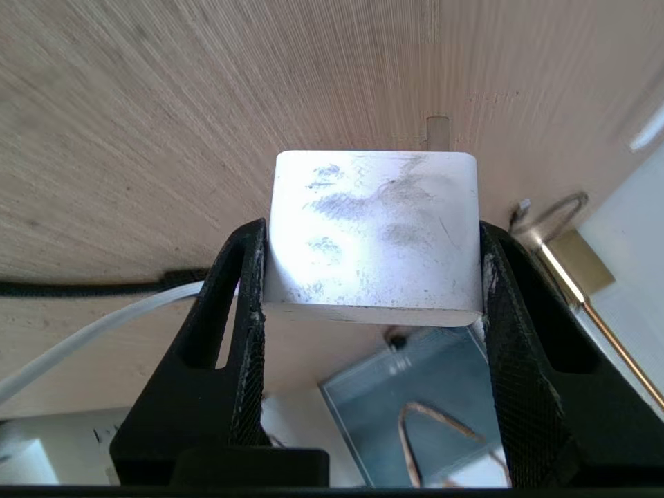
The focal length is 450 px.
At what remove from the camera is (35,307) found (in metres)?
0.17

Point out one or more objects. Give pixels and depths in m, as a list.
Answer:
- adapter (375, 232): 0.119 m

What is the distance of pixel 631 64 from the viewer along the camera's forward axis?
0.855 feet

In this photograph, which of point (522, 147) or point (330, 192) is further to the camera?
point (522, 147)

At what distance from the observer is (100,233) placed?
15.0 centimetres

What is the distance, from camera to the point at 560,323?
96mm

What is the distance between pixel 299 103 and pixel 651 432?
127 millimetres

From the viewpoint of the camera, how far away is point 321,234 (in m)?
0.12

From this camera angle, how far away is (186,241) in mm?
181

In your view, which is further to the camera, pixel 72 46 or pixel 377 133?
pixel 377 133

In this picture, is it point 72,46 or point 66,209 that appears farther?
point 66,209

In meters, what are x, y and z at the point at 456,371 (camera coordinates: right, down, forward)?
(0.241, 0.237, 0.860)

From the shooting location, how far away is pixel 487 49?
0.18 m

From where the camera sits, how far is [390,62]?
0.16 m

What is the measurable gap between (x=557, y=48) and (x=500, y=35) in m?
0.05

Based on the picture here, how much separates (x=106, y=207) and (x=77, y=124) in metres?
0.04

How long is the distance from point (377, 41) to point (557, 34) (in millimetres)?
106

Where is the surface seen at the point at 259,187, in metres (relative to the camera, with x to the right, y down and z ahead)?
(-0.028, -0.024, 0.177)
